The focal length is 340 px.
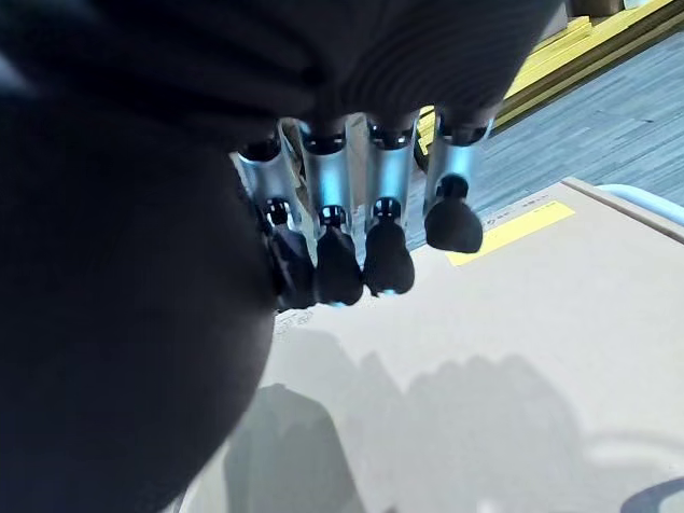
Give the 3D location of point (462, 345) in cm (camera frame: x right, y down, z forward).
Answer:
(9.6, 7.1, 27.1)

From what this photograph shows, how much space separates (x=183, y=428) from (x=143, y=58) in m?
0.07

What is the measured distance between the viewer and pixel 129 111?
5.2 centimetres

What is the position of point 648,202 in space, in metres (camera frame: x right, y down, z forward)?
(0.301, -0.053, 0.349)

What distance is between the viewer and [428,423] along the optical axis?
0.765 ft

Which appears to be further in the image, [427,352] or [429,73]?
[427,352]

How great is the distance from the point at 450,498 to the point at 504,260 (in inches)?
8.52

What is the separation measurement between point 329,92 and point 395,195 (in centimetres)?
4.5

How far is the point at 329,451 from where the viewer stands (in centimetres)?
25.0

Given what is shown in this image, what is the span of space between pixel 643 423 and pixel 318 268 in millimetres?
207

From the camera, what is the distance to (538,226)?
1.157ft

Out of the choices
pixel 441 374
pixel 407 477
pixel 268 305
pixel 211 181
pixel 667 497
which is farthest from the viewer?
pixel 441 374

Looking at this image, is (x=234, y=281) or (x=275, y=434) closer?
(x=234, y=281)

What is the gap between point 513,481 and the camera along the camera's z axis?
18.6cm

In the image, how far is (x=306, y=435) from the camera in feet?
0.89

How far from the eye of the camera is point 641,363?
209 mm

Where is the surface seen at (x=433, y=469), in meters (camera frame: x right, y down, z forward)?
(0.057, 0.133, 0.208)

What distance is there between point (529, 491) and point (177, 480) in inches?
7.50

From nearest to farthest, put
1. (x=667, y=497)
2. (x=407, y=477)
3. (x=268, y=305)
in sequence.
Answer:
(x=268, y=305), (x=667, y=497), (x=407, y=477)

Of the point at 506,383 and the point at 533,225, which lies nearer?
the point at 506,383

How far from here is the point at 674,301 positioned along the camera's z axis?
232mm

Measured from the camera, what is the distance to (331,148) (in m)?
0.09

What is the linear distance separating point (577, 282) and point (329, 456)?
0.23 m
